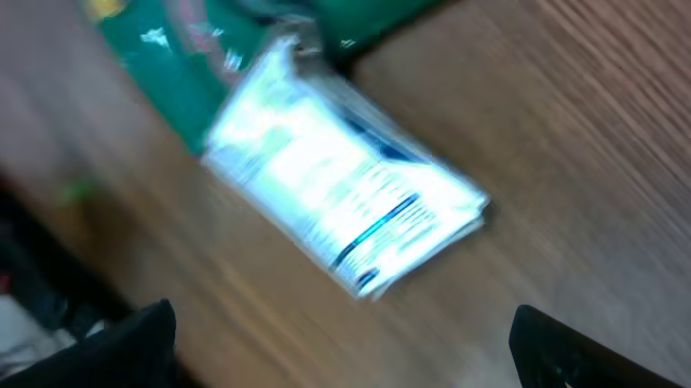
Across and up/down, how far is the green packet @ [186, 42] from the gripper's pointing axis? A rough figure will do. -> 3 in to the left / 3 in up
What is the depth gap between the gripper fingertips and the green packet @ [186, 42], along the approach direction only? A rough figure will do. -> 4 in
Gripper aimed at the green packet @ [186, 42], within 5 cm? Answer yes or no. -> No
